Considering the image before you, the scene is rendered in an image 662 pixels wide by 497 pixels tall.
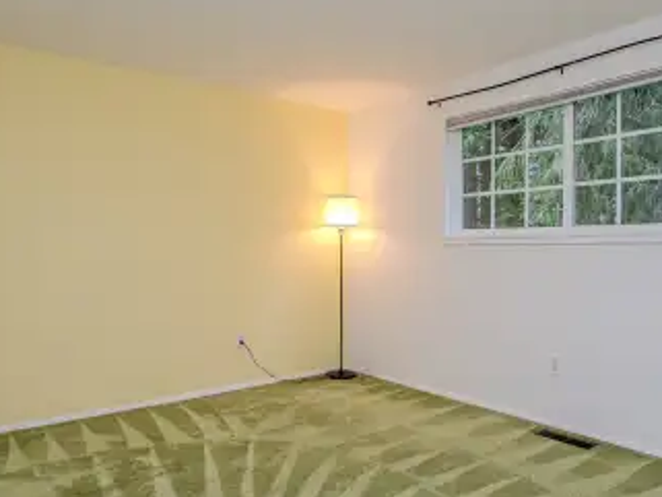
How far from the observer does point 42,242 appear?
370 cm

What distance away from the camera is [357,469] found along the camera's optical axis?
9.64 ft

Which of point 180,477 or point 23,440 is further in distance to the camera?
point 23,440

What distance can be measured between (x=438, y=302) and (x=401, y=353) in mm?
594

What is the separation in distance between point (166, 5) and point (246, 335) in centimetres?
255

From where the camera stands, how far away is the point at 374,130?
492 centimetres

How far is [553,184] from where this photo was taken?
374 cm

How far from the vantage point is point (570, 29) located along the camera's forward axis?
10.7ft

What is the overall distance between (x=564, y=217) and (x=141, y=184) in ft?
9.30

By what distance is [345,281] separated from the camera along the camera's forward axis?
17.0 feet

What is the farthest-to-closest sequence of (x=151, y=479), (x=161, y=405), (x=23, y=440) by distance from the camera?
(x=161, y=405) → (x=23, y=440) → (x=151, y=479)

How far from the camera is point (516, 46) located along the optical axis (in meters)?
3.54

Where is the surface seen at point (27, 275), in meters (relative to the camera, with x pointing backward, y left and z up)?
(-3.66, 1.89, -0.16)

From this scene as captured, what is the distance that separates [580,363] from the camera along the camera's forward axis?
3456 mm

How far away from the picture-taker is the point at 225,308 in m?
4.50

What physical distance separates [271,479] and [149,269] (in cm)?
191

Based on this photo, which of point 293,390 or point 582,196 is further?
point 293,390

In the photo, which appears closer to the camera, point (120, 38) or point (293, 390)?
point (120, 38)

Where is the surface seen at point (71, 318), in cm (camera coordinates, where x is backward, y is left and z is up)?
(-381, 169, -45)

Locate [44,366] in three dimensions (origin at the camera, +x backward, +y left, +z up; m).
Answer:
(-3.71, 1.81, -0.74)

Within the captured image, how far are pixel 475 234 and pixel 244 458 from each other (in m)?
2.15

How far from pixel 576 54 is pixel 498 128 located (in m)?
0.79

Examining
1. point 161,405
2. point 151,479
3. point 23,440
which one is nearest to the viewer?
point 151,479
